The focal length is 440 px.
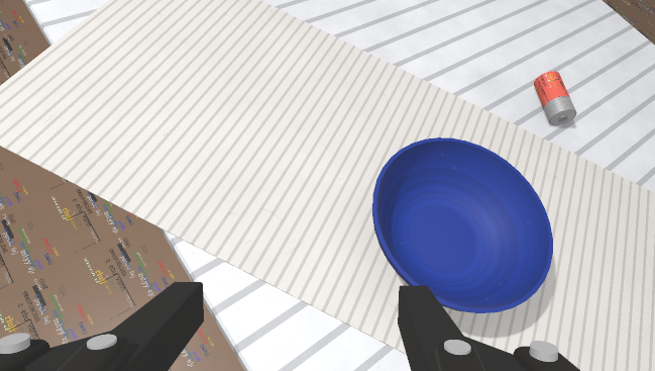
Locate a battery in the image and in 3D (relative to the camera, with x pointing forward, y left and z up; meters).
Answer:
[554, 98], at (0.426, -0.225, 0.086)

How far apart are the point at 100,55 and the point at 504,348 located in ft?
1.315

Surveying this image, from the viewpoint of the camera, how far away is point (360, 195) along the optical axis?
35.8 centimetres

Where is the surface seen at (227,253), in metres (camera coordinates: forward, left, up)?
(0.315, 0.071, -0.048)

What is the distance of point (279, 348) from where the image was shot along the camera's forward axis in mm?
291

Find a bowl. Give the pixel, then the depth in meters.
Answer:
[462,225], 0.356 meters

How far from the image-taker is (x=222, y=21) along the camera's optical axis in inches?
16.76

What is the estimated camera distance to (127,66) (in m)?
0.381

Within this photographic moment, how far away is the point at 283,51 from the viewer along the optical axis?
1.382 ft

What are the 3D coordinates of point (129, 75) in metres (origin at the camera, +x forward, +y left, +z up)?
(0.376, 0.166, 0.092)

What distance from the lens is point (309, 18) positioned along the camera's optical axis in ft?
1.479

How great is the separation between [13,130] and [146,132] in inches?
3.59

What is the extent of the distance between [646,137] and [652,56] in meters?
0.146

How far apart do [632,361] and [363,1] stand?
417mm

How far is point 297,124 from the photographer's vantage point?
0.382 m

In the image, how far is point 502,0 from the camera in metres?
0.528
